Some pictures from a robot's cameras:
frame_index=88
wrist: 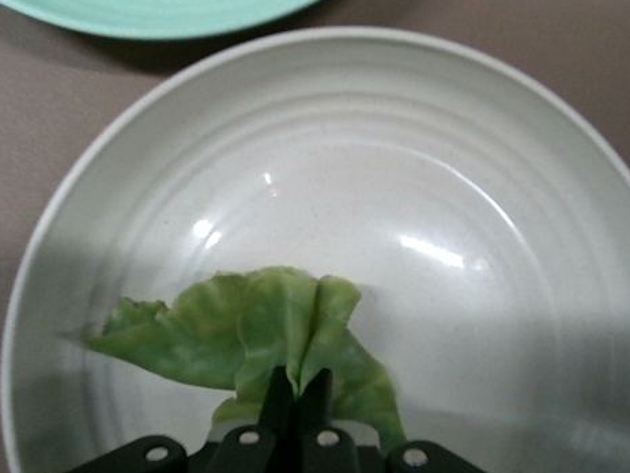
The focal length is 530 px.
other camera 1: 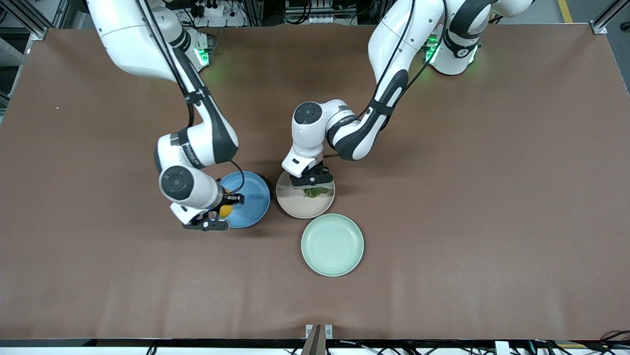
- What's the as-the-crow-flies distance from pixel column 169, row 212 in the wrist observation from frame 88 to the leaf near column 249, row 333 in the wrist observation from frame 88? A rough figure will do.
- Roughly 2 inches.
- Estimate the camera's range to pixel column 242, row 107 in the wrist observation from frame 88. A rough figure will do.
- Roughly 6 inches.
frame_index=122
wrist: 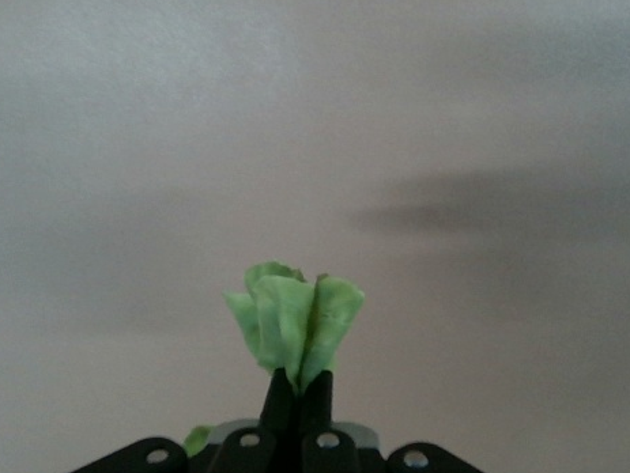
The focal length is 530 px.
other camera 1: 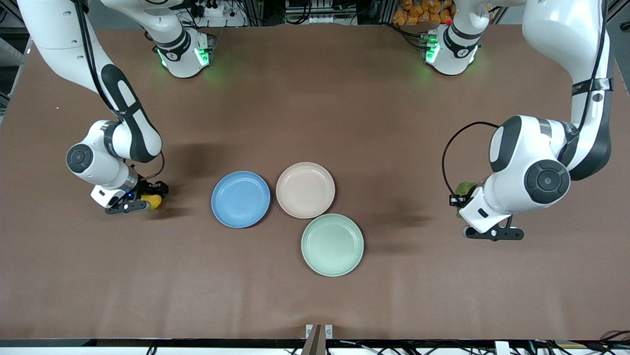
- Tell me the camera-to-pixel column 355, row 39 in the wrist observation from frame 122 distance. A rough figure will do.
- Roughly 12 inches.
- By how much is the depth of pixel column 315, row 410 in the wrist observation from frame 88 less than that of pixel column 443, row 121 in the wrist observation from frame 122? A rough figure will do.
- 7 inches.
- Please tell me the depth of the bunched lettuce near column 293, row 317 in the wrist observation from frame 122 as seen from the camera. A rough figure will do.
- Roughly 6 inches.
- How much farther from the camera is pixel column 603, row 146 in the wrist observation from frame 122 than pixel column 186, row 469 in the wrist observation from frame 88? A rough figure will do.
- 8 inches.
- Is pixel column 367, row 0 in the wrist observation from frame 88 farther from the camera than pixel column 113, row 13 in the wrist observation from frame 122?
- No.
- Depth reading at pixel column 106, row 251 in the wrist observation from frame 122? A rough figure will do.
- Roughly 15 inches.
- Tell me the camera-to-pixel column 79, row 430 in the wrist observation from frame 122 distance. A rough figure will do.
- Roughly 17 inches.
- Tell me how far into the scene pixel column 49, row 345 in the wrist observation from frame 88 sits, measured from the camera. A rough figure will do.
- Roughly 6 inches.
